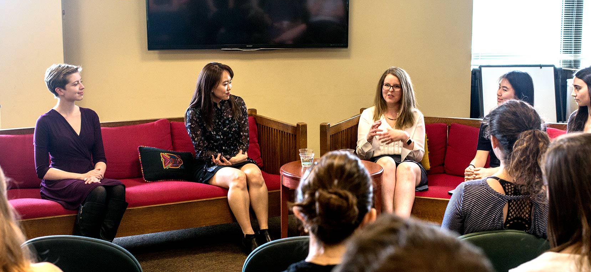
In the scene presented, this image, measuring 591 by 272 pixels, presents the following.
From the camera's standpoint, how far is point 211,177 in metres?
3.42

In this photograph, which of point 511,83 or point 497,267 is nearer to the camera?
point 497,267

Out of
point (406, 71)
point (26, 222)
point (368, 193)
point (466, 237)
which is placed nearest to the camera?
point (368, 193)

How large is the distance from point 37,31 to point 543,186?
3.52m

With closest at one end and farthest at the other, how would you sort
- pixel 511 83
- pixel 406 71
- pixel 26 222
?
1. pixel 26 222
2. pixel 511 83
3. pixel 406 71

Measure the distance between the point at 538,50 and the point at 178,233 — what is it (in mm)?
3902

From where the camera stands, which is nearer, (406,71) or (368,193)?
(368,193)

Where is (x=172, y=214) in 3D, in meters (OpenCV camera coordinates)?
(-0.75, 0.48, 3.24)

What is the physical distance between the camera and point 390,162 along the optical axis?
3394 millimetres

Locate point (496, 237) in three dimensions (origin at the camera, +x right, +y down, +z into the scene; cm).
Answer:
(57, 29, 151)

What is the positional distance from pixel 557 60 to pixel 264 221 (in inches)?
144

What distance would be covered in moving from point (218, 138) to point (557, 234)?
2.57 metres

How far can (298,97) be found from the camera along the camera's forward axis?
4815 millimetres

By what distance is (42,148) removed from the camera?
10.1ft

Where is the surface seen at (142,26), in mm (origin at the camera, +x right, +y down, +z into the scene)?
(-1225, -874, 4310)

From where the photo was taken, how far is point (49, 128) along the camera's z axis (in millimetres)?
3114

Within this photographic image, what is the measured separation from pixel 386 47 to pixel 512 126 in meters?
3.02

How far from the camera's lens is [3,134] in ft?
11.1

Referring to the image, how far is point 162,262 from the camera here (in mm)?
3183

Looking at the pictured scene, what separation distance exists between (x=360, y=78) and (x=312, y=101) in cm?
50

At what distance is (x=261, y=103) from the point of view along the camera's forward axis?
4.71m

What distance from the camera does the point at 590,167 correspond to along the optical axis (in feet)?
3.94

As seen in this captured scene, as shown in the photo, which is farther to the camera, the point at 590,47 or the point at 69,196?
the point at 590,47
